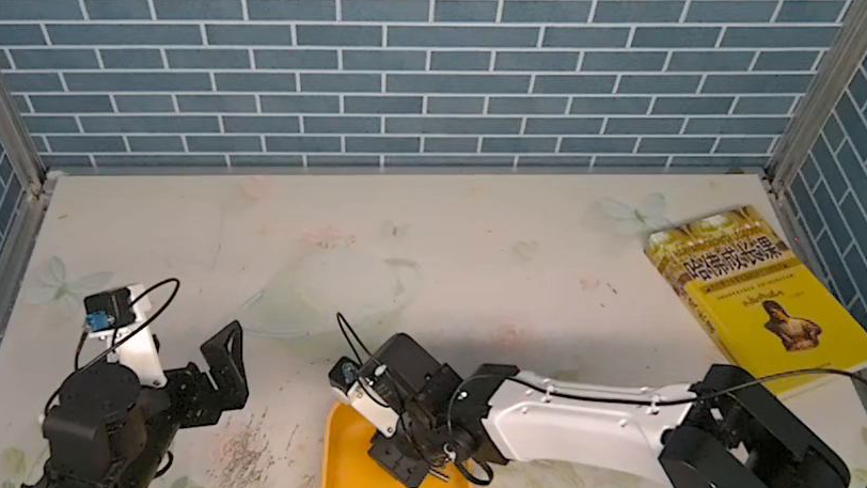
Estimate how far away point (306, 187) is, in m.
1.24
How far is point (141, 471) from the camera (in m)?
0.62
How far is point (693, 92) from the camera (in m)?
1.16
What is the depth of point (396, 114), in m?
1.19
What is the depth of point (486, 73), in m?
1.12
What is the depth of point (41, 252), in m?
1.14
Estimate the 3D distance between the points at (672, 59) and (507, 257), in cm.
36.4
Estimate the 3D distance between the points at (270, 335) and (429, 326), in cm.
21.4
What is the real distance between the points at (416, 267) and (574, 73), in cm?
36.2
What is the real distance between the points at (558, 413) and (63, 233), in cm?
84.3
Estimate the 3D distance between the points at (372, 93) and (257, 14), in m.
0.20
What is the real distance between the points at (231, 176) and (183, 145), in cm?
9.0
